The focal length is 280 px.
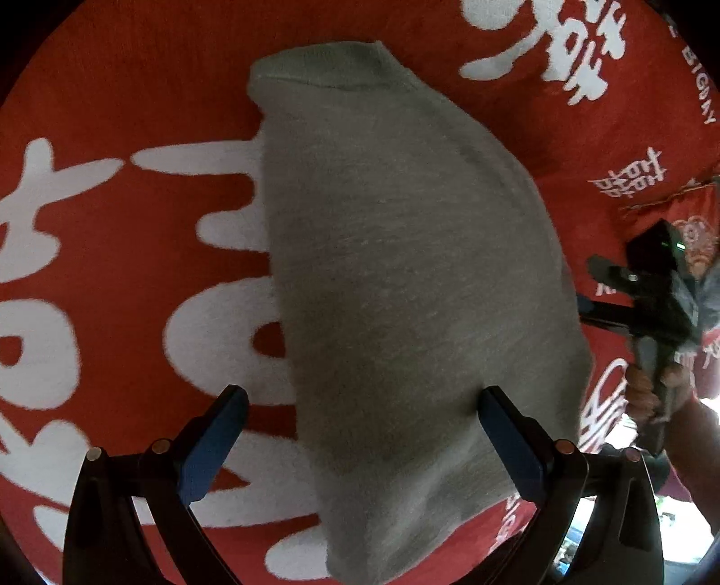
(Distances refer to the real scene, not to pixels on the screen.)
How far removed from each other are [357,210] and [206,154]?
92 millimetres

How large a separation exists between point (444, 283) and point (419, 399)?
0.173ft

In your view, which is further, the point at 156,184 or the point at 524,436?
the point at 156,184

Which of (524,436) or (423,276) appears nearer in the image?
(524,436)

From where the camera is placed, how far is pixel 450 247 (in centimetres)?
12.6

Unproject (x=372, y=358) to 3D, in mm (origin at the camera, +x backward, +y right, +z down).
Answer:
(-116, 4, 23)

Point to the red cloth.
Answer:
(112, 112)

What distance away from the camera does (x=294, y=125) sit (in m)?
0.12

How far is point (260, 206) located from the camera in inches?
5.04

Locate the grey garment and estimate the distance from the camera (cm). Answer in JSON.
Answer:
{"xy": [405, 279], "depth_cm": 11.9}

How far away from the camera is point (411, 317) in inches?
4.62

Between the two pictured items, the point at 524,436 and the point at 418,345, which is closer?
the point at 524,436

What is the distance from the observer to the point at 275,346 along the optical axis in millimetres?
127

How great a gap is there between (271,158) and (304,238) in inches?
1.90

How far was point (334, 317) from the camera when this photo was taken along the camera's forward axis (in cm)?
12.0

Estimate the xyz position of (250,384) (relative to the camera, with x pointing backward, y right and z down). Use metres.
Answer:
(-0.123, -0.054, 0.038)

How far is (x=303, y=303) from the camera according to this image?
124mm

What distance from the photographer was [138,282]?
0.11 metres

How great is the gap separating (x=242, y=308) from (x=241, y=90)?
0.13 metres
